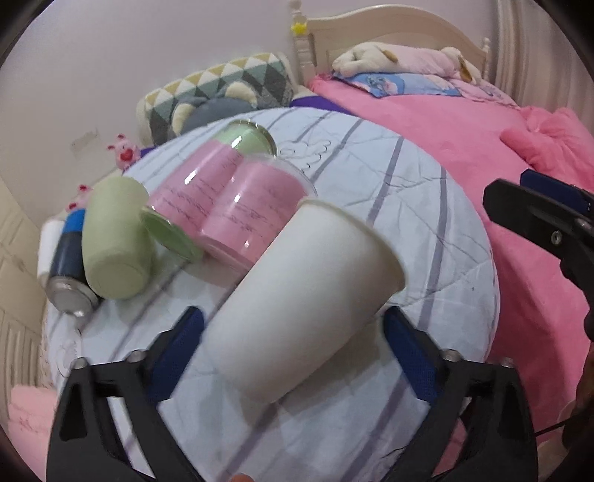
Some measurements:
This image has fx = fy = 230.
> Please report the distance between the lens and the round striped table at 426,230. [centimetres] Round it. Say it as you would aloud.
Sixteen centimetres
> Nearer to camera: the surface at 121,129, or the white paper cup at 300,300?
The white paper cup at 300,300
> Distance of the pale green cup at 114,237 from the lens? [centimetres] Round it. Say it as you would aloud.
Fourteen centimetres
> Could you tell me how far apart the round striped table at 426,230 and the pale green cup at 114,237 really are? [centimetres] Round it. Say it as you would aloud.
Twenty-four centimetres
